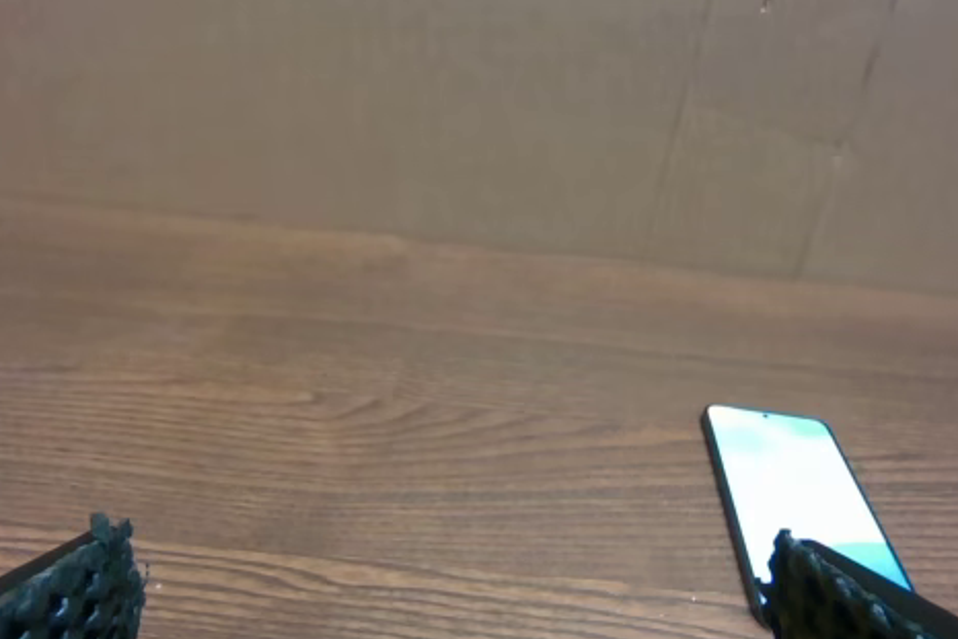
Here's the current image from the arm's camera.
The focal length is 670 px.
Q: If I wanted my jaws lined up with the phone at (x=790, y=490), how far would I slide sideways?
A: Right: 17.6 cm.
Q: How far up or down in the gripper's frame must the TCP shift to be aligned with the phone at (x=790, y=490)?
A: Down: 16.0 cm.
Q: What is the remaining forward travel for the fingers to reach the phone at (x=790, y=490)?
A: Roughly 21.0 cm.
